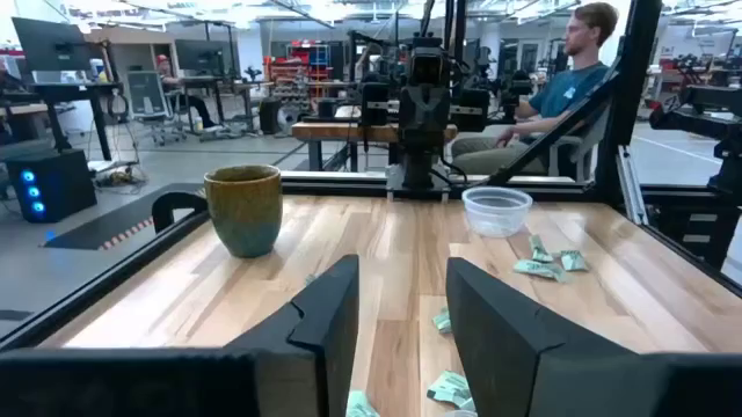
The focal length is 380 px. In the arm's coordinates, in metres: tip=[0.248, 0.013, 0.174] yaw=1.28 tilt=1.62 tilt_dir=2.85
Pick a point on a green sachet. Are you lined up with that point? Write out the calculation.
Green sachet: pixel (529, 266)
Spot straight below the gripper: below the image
Gap right in the image ~ 0.189 m
Gap up in the image ~ 0.350 m
Image right, in the arm's axes = (cos(yaw), sin(yaw)) = (cos(1.28), sin(1.28)) = (0.287, 0.958)
Image up, in the arm's axes = (-sin(yaw), cos(yaw)) = (-0.958, 0.287)
Move = gap right * image right + gap up * image up = 0.189 * (0.287, 0.958) + 0.350 * (-0.958, 0.287) = (-0.281, 0.282) m
Goal = tip + move = (0.248, 0.013) + (-0.281, 0.282) = (-0.033, 0.295) m
Distance to move = sqrt((-0.281)**2 + 0.282**2) = 0.398 m
Lined up (within 0.02 m)? 0.398 >= 0.02, so no
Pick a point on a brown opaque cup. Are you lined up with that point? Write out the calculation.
Brown opaque cup: pixel (244, 187)
Spot straight below the gripper: below the image
Gap right in the image ~ -0.178 m
Gap up in the image ~ 0.366 m
Image right, in the arm's axes = (cos(yaw), sin(yaw)) = (cos(1.28), sin(1.28)) = (0.287, 0.958)
Image up, in the arm's axes = (-sin(yaw), cos(yaw)) = (-0.958, 0.287)
Move = gap right * image right + gap up * image up = -0.178 * (0.287, 0.958) + 0.366 * (-0.958, 0.287) = (-0.402, -0.065) m
Goal = tip + move = (0.248, 0.013) + (-0.402, -0.065) = (-0.154, -0.052) m
Distance to move = sqrt((-0.402)**2 + (-0.065)**2) = 0.407 m
Lined up (within 0.02 m)? 0.407 >= 0.02, so no
